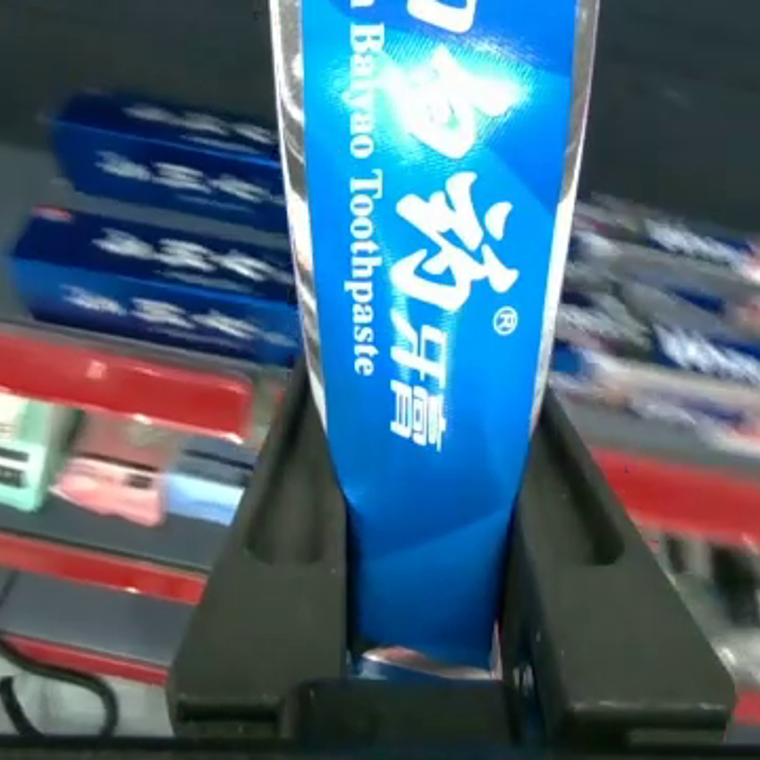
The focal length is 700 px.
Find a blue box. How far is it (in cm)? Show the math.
Location: (182, 159)
Edge pixels: (164, 205), (183, 107)
Size in pixels = √((183 − 164)² + (205 − 107)²) = 100 px
Actual size ≈ 6.0 cm
Distance = focal length × actual size / size in pixels = 700 × 6.0 / 100 = 42.0 cm
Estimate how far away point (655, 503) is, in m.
0.393
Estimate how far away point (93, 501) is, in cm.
76.4
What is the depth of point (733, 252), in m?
0.403
